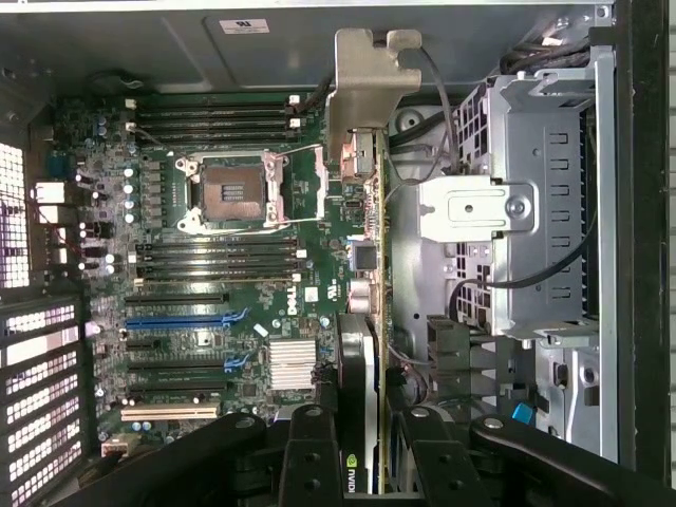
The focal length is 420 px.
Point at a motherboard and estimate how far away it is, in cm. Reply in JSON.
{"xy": [226, 242], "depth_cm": 37.8}
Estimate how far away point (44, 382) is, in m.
0.33
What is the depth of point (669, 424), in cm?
24.3
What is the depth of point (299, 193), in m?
0.38
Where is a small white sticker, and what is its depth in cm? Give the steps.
Location: (233, 26)
Edges: (222, 27), (267, 25)
Span in the image = √((267 − 222)² + (27 − 25)²) = 45 px
True span ≈ 3.0 cm
Depth = focal length × true span / span in the image = 420 × 3.0 / 45 = 28.0 cm
